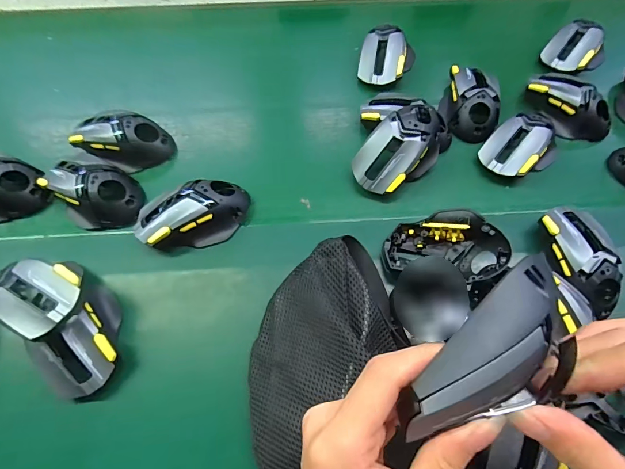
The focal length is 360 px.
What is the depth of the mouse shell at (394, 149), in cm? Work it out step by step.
Edge pixels: (361, 187), (437, 112)
Physical size ≈ 12.4 cm
Size in the image = √((437 − 361)² + (187 − 112)²) = 107 px
Distance = focal length × physical size / size in the image = 360 × 12.4 / 107 = 41.7 cm
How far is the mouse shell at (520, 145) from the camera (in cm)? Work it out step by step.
Edge pixels: (477, 152), (554, 152)
Physical size ≈ 9.2 cm
Size in the image = 554 − 477 = 77 px
Distance = focal length × physical size / size in the image = 360 × 9.2 / 77 = 43.0 cm
